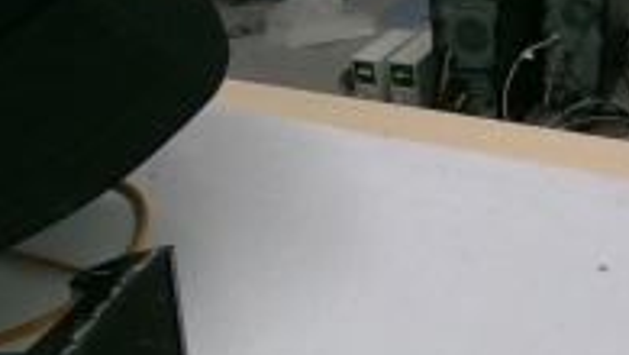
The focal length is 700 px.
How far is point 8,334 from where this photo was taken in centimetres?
34.8

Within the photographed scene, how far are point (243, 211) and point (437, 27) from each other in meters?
1.299

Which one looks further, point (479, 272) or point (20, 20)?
point (479, 272)

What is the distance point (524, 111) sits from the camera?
1.681 metres

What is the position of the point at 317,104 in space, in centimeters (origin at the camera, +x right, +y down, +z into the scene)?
(0.4, -5.2, 52.6)

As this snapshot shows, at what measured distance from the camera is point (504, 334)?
0.288m

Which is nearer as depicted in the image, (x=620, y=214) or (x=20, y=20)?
(x=20, y=20)

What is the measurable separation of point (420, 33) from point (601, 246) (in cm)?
169.9

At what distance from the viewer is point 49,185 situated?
0.262m

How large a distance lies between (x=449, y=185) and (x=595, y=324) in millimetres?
129

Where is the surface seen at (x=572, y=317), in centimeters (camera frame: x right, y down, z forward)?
(11.1, 6.0, 28.9)

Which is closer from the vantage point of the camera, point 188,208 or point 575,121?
point 188,208

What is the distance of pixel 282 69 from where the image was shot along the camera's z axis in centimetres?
231.1

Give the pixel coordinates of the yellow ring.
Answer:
[4,327]

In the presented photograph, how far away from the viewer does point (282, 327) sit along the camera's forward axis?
0.318m

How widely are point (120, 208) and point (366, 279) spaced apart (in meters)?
0.171

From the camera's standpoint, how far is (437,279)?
12.81 inches

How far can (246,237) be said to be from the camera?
1.256 feet
